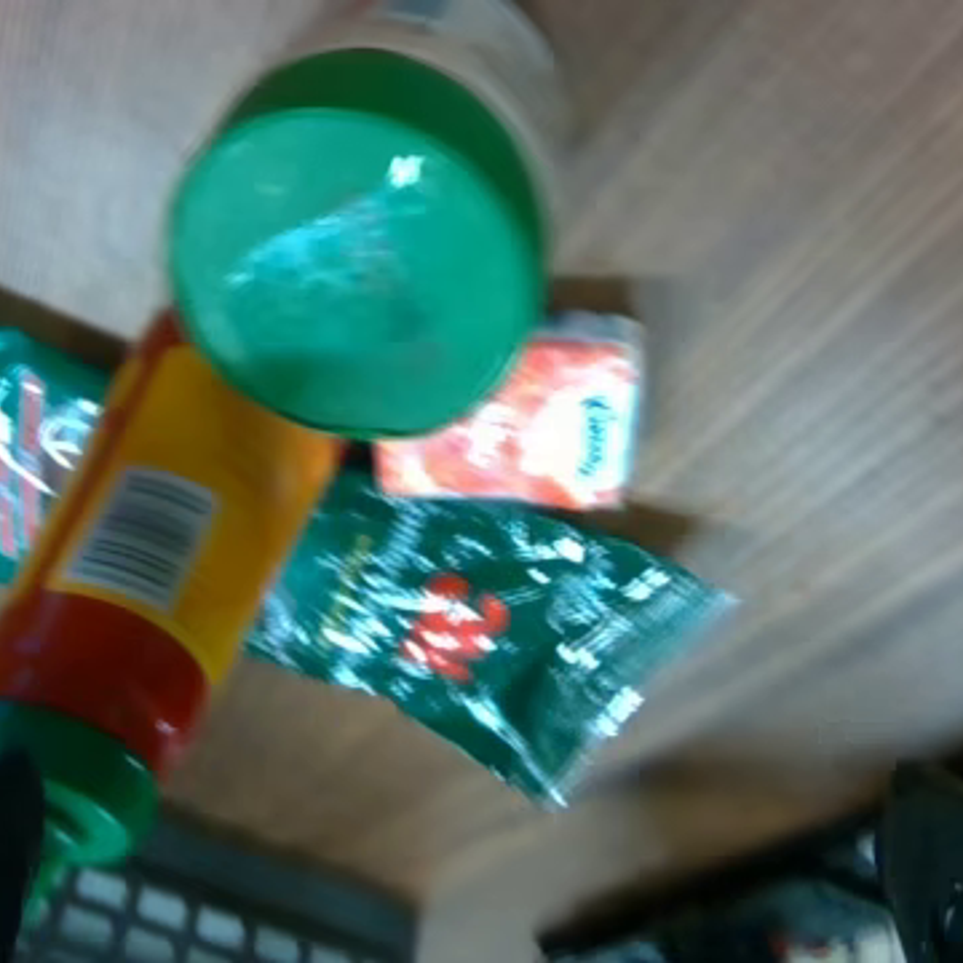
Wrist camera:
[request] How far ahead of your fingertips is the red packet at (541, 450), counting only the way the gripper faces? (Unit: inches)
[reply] 6 in.
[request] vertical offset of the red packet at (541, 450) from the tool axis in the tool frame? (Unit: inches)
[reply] 1 in down.
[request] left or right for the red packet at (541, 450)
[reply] Right.
